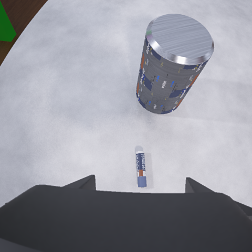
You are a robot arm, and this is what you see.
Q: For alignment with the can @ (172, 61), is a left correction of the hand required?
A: No.
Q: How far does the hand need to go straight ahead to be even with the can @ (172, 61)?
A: 1.6 cm.
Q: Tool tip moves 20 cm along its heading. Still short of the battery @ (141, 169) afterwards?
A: No.
